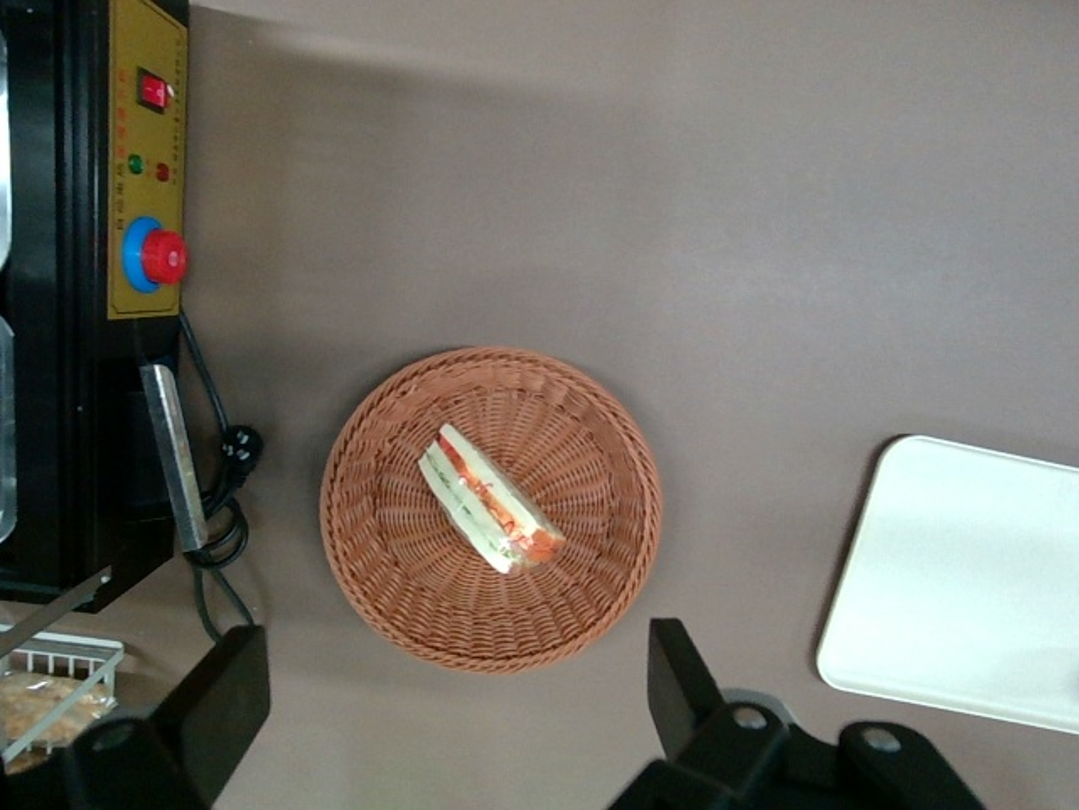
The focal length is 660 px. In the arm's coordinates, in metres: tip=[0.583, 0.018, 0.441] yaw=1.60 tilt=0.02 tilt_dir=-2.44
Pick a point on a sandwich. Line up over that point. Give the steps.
Sandwich: pixel (484, 498)
Where the gripper would land: (533, 399)
Offset right in the picture: about -0.038 m
Offset up in the picture: about -0.069 m
Picture right, in the arm's axes = (cos(yaw), sin(yaw)) = (cos(1.60), sin(1.60)) = (-0.029, 1.000)
Picture up, in the arm's axes = (-sin(yaw), cos(yaw)) = (-1.000, -0.029)
Move = offset right * picture right + offset up * picture up = -0.038 * (-0.029, 1.000) + (-0.069) * (-1.000, -0.029) = (0.070, -0.036) m
Goal = tip + move = (0.583, 0.018) + (0.070, -0.036) = (0.653, -0.018) m
Length of the move = sqrt(0.070^2 + (-0.036)^2) = 0.079 m
Lined up already (within 0.02 m)? 0.079 >= 0.02, so no
